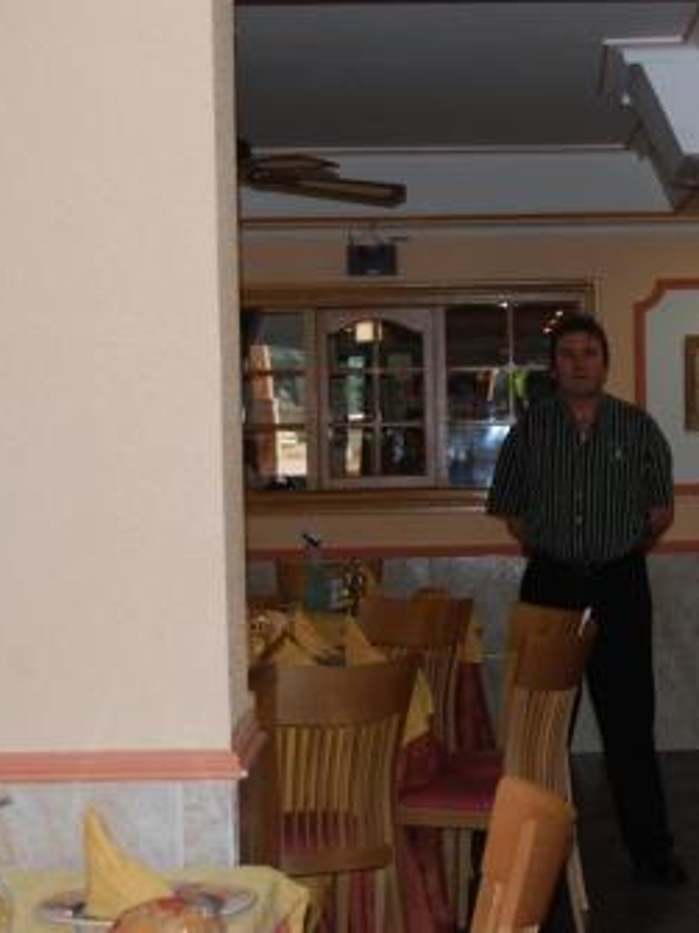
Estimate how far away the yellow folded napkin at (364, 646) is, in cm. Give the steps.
Opposite edges: (346, 621), (385, 661)
Real size ~ 15.2 cm
Apparent size = sqrt((385 - 346)**2 + (661 - 621)**2) = 56 px
Focal length ~ 1950 px
Distance from the camera = focal length * real size / apparent size = 1950 * 15.2 / 56 = 529.3 cm
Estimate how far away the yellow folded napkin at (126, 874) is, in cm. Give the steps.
Opposite edges: (85, 810), (170, 895)
Real size ~ 15.0 cm
Apparent size = sqrt((170 - 85)**2 + (895 - 810)**2) = 120 px
Distance from the camera = focal length * real size / apparent size = 1950 * 15.0 / 120 = 243.8 cm
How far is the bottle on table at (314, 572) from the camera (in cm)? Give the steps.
Opposite edges: (314, 533), (317, 611)
Real size ~ 28.5 cm
Apparent size = sqrt((317 - 314)**2 + (611 - 533)**2) = 78 px
Distance from the camera = focal length * real size / apparent size = 1950 * 28.5 / 78 = 712.5 cm
